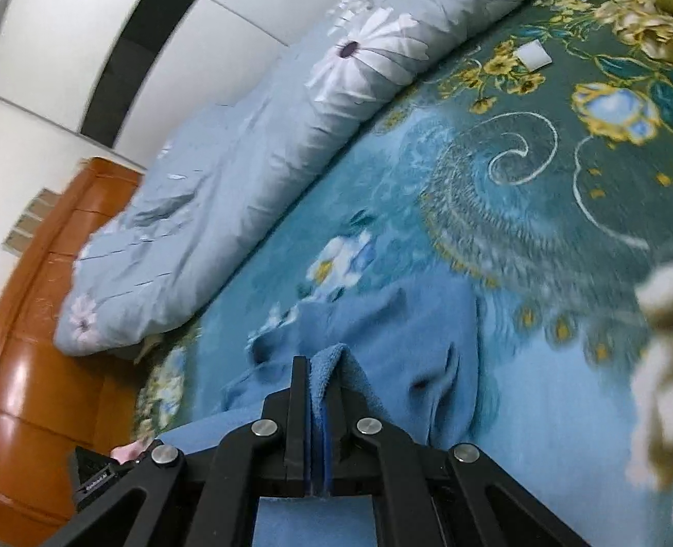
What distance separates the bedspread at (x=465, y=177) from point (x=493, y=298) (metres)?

roughly 0.113 m

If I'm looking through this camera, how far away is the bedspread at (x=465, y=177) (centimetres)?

roughly 24.6 cm

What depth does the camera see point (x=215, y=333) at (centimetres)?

roughly 51.9 cm

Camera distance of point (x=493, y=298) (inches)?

roughly 7.5 in

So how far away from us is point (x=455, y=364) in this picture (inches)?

roughly 6.8 in

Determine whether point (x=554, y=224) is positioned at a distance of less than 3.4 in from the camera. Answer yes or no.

no

